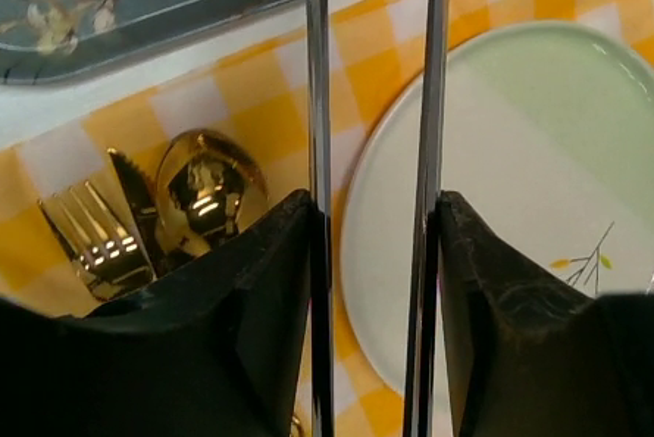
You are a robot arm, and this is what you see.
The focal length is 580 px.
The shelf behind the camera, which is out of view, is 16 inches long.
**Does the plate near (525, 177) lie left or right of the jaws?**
Right

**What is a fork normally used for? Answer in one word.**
Eating

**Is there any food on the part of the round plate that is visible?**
No, there isn't.

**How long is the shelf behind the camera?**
16 inches

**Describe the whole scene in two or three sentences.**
A gripper with two dark jaws and shiny metal strips is held over a table setting. Below it, gold cutlery and a round plate with a small plant design lie on a yellow and white checked cloth. Part of a dark tray with a floral pattern shows at the top left.

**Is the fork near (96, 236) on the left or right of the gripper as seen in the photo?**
Left

